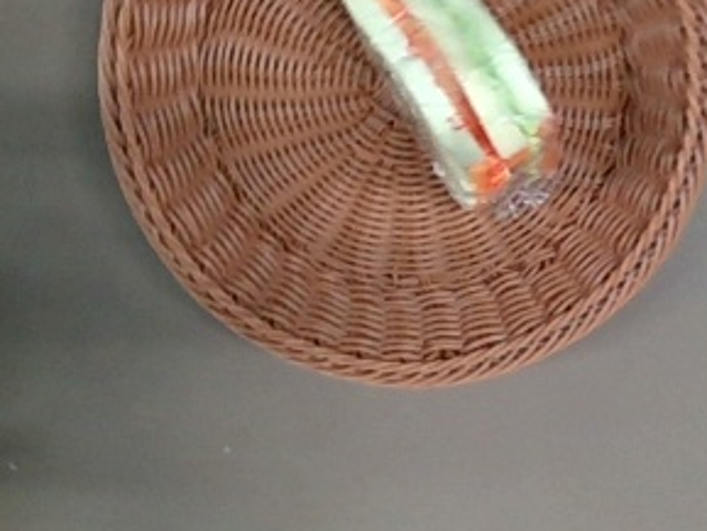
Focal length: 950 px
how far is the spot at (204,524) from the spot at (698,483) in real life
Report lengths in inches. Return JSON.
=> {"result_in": 11.9}
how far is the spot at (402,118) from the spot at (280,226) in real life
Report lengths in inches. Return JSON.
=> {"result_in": 3.6}
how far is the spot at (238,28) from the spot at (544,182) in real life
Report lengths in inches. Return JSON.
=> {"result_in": 6.9}
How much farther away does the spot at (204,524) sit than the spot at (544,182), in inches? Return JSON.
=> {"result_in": 4.3}
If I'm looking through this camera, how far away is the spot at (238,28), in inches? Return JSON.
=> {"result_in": 19.3}
